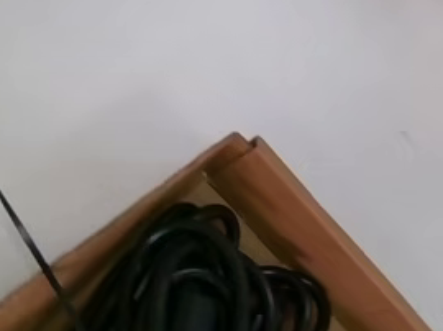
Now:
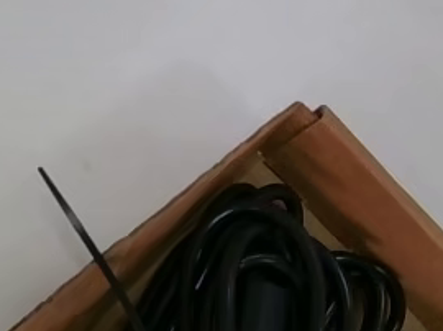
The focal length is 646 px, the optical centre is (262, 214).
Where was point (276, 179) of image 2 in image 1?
[218, 199]
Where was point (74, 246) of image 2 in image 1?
[25, 256]
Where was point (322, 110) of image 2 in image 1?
[256, 140]
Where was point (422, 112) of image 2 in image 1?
[360, 138]
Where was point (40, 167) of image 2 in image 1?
out of view
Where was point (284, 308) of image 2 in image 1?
[213, 318]
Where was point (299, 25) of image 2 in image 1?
[248, 56]
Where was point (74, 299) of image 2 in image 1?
[23, 304]
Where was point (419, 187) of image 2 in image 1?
[353, 208]
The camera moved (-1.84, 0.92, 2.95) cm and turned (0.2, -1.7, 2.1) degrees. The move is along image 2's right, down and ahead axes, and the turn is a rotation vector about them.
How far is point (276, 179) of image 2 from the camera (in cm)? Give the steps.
Match in image 1: (218, 199)
Lens distortion: small
Without the rotation = (218, 199) rotated by (-0.2, 1.7, -2.1) degrees = (237, 203)
Parallax in x = 237 - 276 = -39 px
Pixels from centre = 237 - 262 = -25 px
Depth = (focal length * move right - pixels from centre * move ahead) / parallax = (646 * (-1.84) - (-25) * 2.95) / (-39) = (-1188.64 - (-73.75)) / (-39) = -1114.89 / (-39) = 28.6 cm
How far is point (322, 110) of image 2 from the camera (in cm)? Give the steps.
Match in image 1: (256, 140)
Lens distortion: small
Without the rotation = (256, 140) rotated by (-0.2, 1.7, -2.1) degrees = (272, 142)
Parallax in x = 272 - 322 = -50 px
Pixels from centre = 272 - 262 = 10 px
Depth = (focal length * move right - pixels from centre * move ahead) / parallax = (646 * (-1.84) - 10 * 2.95) / (-50) = (-1188.64 - 29.5) / (-50) = -1218.14 / (-50) = 24.4 cm
